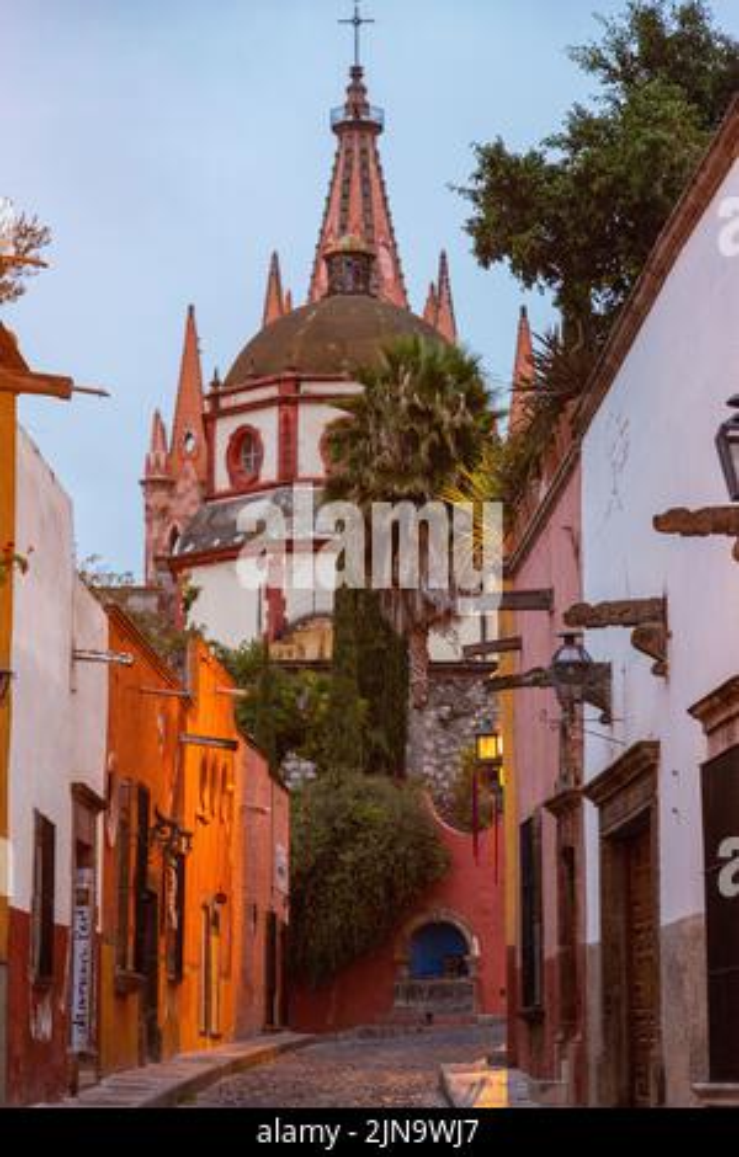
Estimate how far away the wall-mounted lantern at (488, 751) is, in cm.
2712.5
